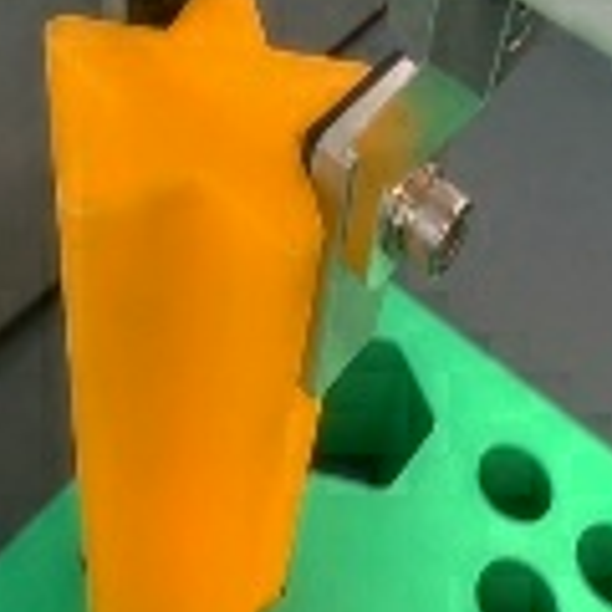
Prompt: how far is the spot at pixel <487, 211> from the spot at pixel <349, 522> in real life
Round it. Tell me briefly.
Response: Just about 8 in.

Prompt: is the spot at pixel <374, 206> nearer to camera compared to the spot at pixel <604, 318>
True or false?
Response: True.

Prompt: Which object has the greater depth, the spot at pixel <262, 201> or the spot at pixel <487, 211>? Tell me briefly.
Response: Farther: the spot at pixel <487, 211>

Prompt: How much further away from here is the spot at pixel <604, 206> than the spot at pixel <349, 522>? Round it. Tell me briefly.
Response: Around 7 in, I think.

Prompt: Give an estimate of the distance between the spot at pixel <604, 318> and the spot at pixel <374, 206>. Round it. Answer in a sentence.
Response: It comes to 11 in.

Prompt: If I'm looking through this camera, how far away is the spot at pixel <385, 124>? Round it. Tell me briefly.
Response: Around 4 in.

